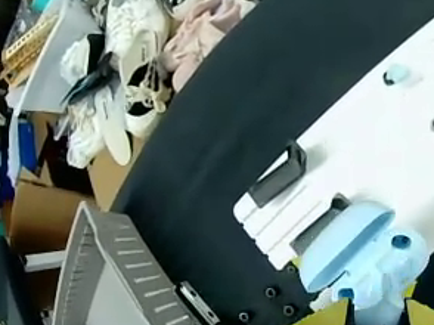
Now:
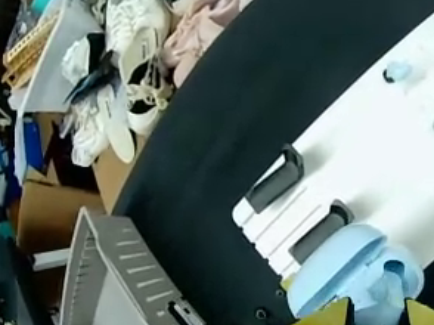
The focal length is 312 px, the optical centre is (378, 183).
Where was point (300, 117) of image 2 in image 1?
[301, 117]
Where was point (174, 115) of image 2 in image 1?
[174, 117]
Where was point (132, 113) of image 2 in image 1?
[130, 114]
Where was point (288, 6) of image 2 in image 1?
[292, 11]
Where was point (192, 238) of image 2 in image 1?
[191, 235]
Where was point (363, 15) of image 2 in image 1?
[364, 21]
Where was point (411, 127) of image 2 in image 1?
[409, 126]
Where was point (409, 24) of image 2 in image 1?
[407, 30]
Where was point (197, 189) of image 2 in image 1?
[197, 187]
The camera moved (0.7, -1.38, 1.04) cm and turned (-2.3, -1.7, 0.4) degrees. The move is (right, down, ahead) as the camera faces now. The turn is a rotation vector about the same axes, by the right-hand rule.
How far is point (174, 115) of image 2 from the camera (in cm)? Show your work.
Same point in image 1: (174, 117)
Lens distortion: too large to triangulate
Depth ≈ 30.6 cm
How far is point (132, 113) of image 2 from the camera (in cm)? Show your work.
Same point in image 1: (130, 114)
Lens distortion: too large to triangulate
Depth ≈ 51.9 cm
